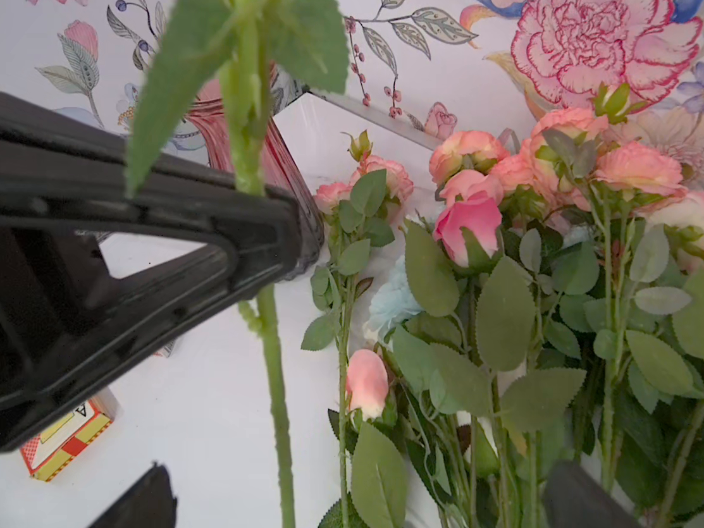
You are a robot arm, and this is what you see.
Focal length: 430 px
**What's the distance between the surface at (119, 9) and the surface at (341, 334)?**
Around 451 mm

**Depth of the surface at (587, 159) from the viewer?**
Around 335 mm

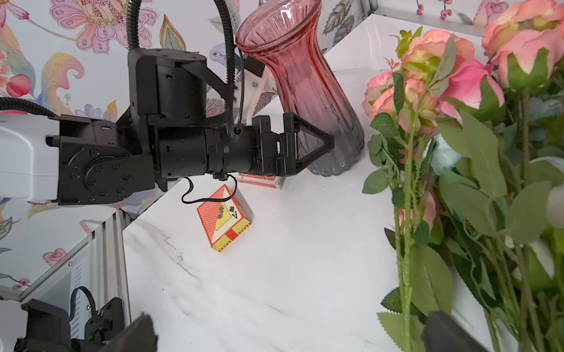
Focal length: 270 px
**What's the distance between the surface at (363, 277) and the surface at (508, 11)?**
Around 332 mm

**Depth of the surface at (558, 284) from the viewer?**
Around 213 mm

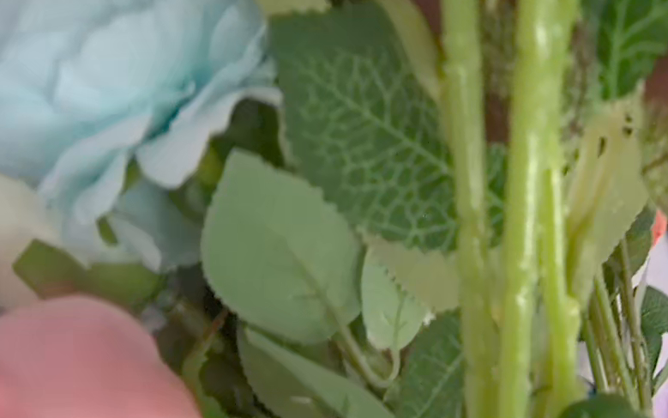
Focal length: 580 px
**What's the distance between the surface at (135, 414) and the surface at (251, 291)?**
Around 31 mm

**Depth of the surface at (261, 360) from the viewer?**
Around 146 mm

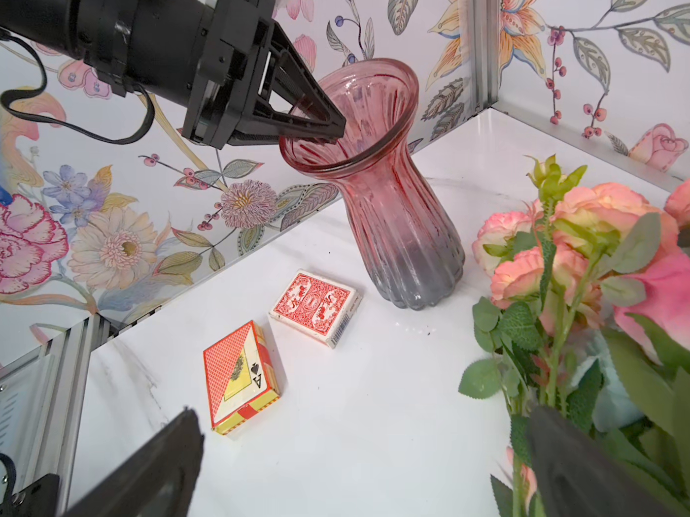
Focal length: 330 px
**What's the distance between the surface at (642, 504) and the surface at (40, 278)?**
Around 641 mm

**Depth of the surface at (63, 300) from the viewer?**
Around 517 mm

